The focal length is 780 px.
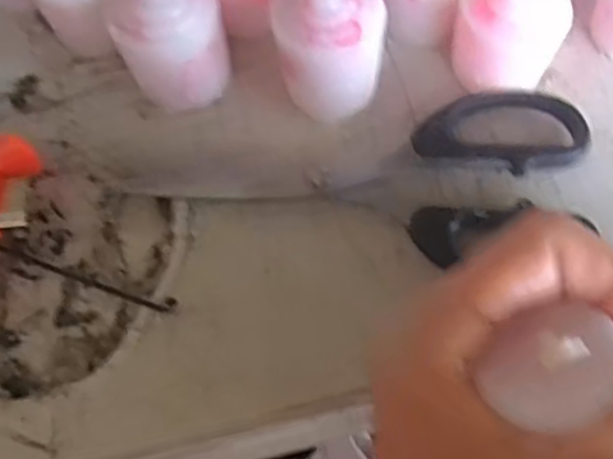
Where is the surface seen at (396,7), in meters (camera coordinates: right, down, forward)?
(0.033, -0.083, 0.285)

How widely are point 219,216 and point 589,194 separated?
0.132 meters

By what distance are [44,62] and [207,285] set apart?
11.9cm

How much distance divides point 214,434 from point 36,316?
72mm

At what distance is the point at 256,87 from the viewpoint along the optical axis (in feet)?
0.968

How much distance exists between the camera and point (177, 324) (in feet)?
0.847

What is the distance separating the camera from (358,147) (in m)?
0.281

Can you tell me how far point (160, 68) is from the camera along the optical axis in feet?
0.886

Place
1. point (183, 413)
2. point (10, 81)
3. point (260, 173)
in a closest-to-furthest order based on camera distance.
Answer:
point (183, 413) < point (260, 173) < point (10, 81)

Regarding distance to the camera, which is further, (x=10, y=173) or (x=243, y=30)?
(x=243, y=30)

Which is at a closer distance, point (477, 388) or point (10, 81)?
point (477, 388)

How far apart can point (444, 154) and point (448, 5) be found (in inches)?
2.09

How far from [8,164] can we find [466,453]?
0.178m

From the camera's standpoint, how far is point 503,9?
25.9 centimetres

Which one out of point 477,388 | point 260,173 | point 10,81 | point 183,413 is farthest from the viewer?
point 10,81

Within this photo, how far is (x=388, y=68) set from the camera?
11.73 inches

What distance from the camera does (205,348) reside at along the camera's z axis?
25.4 cm

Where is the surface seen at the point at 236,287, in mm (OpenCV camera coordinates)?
(-23, 19, 262)

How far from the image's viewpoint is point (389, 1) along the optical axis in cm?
28.6

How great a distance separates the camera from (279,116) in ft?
0.947

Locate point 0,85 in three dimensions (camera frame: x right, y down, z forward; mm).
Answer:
(-118, -56, 304)

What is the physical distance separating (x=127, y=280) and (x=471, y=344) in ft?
0.458
